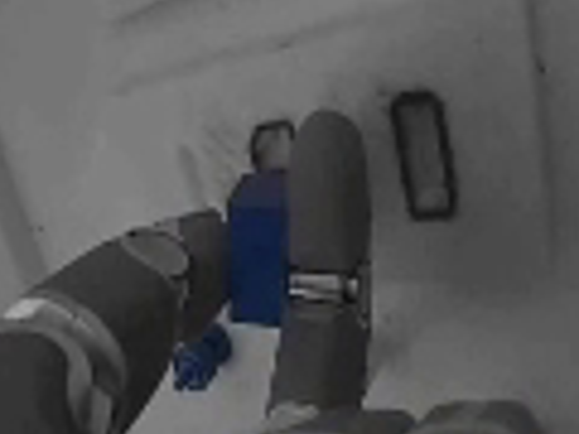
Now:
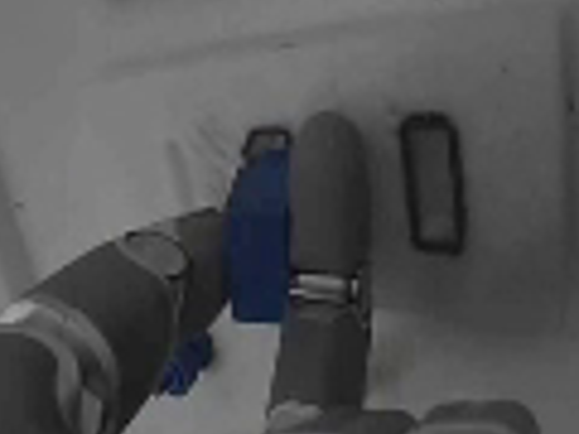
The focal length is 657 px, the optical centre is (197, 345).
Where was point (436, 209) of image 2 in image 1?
[428, 180]
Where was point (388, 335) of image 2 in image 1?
[389, 309]
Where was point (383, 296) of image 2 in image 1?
[383, 273]
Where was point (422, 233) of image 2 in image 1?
[417, 204]
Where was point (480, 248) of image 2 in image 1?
[470, 211]
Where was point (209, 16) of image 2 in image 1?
[212, 28]
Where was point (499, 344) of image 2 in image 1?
[496, 306]
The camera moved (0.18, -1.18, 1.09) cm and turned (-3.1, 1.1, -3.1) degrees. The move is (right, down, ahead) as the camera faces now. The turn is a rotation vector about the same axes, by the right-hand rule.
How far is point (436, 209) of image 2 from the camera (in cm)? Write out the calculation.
Same point in image 1: (428, 180)
Lens distortion: too large to triangulate
Depth by eye ≈ 12.5 cm
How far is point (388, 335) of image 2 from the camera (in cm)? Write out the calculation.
Same point in image 1: (389, 309)
Lens distortion: too large to triangulate
Depth by eye ≈ 15.9 cm
